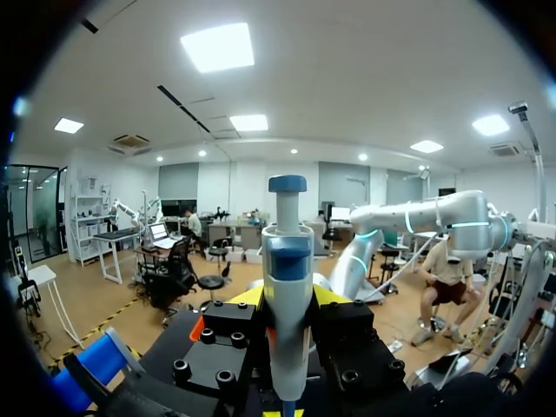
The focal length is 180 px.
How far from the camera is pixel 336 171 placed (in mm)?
5391

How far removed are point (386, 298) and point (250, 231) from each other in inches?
113.58

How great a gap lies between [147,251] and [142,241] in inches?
36.92

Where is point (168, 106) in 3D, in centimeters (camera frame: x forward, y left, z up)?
(183.7, 165.7, 156.1)

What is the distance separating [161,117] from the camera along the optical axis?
6.869 feet

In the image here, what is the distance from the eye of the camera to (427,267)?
4.516 ft

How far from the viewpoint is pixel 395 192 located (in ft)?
17.672

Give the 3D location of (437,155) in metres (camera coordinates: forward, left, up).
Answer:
(3.526, -4.030, 1.659)

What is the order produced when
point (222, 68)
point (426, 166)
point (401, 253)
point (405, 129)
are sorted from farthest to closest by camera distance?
1. point (426, 166)
2. point (401, 253)
3. point (405, 129)
4. point (222, 68)

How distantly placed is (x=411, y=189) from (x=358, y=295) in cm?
510.2

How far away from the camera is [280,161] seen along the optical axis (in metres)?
5.213

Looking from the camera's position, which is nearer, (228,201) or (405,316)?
(405,316)

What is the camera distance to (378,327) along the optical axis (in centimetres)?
154.5

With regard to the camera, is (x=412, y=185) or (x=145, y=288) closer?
(x=145, y=288)

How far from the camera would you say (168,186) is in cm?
511.8

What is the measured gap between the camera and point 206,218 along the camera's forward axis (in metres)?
4.516

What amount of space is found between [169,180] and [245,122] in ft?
13.035
